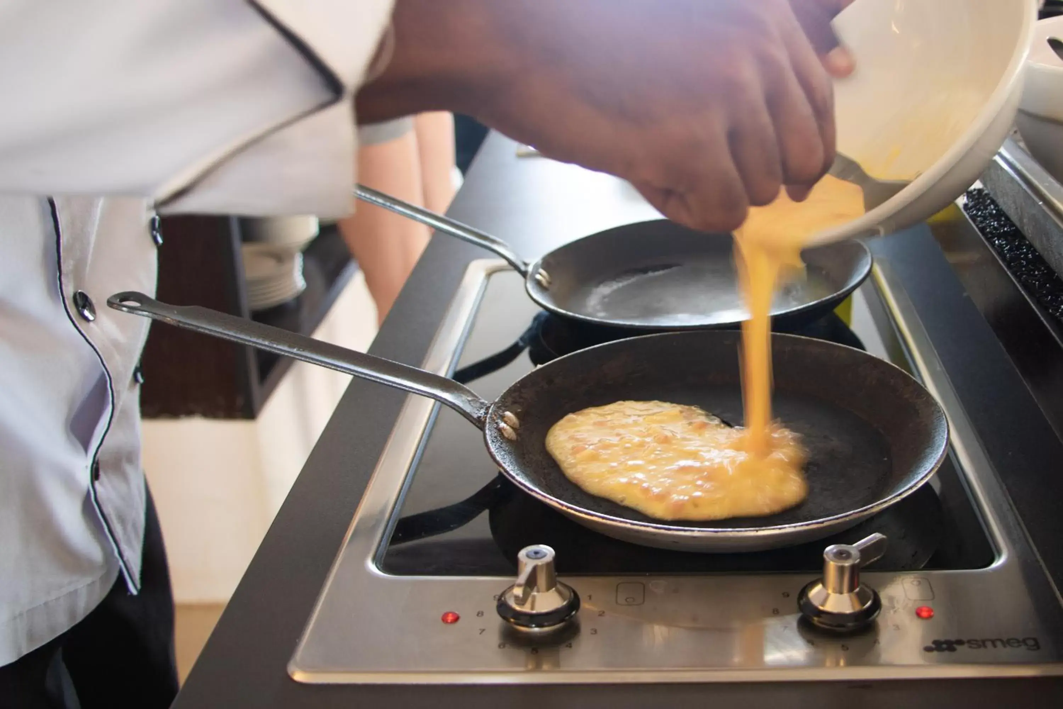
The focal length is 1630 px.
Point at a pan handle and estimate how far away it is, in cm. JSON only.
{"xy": [308, 352], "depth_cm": 74.4}
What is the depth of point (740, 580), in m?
0.654
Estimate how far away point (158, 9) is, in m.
0.537
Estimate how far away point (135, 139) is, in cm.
55.5
